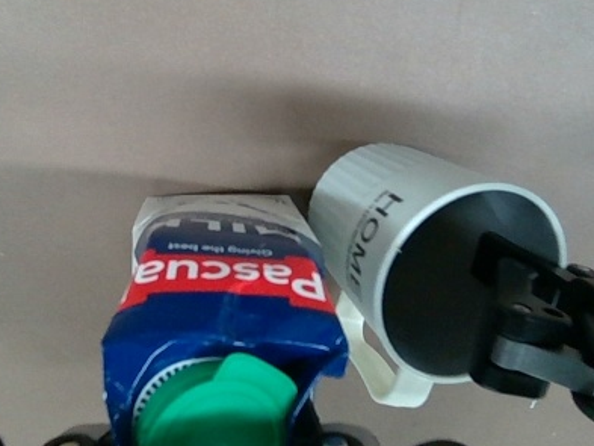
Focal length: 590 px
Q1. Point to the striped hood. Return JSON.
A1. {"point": null}

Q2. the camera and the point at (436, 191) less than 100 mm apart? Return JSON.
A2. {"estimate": false}

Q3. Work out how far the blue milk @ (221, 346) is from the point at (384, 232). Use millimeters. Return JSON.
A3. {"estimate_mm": 121}

